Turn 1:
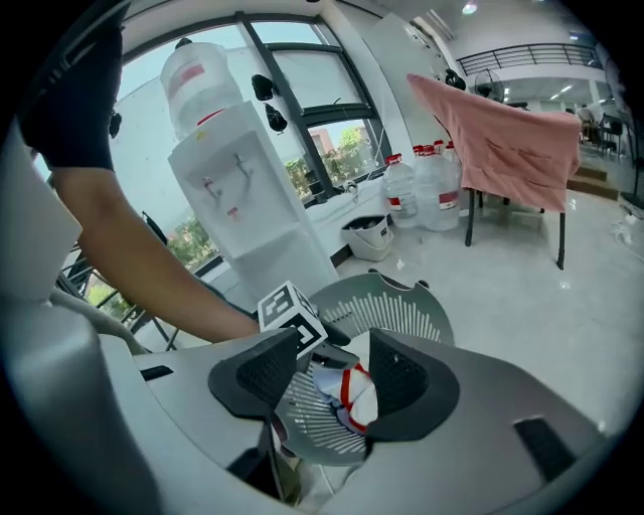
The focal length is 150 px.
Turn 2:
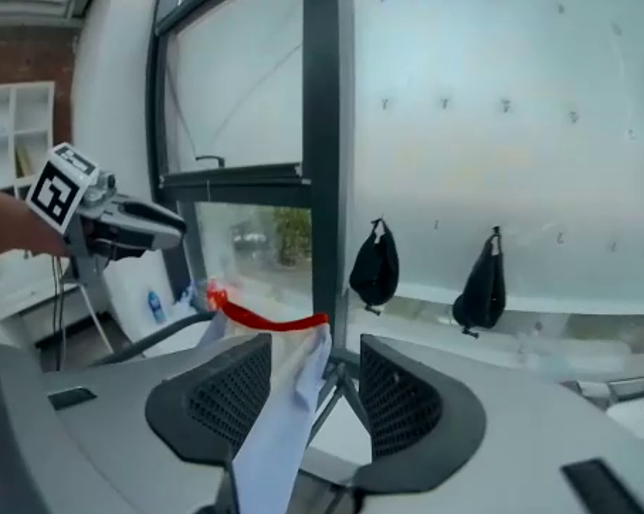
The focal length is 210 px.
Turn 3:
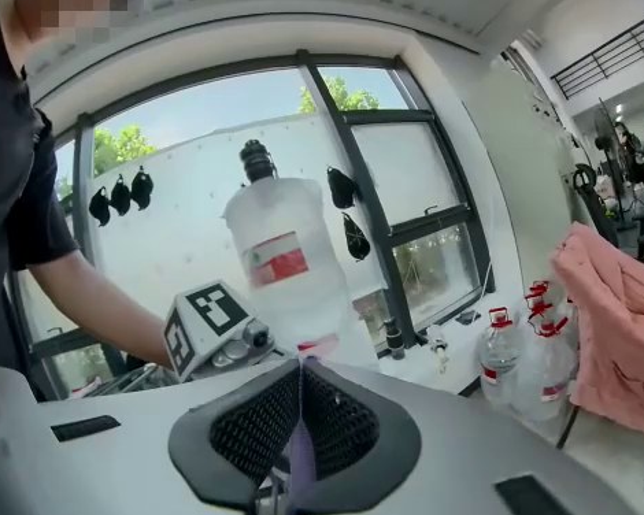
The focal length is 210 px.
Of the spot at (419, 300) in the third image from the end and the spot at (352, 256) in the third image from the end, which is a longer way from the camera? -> spot at (352, 256) in the third image from the end
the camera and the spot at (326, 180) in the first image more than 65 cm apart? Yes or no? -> yes
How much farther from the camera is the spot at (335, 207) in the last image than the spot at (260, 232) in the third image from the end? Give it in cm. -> 78.2
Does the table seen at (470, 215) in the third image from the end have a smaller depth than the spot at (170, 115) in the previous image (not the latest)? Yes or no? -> yes
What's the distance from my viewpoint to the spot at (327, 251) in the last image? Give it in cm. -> 52.0
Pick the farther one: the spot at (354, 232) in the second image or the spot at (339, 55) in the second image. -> spot at (354, 232) in the second image
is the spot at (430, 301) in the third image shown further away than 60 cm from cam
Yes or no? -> yes
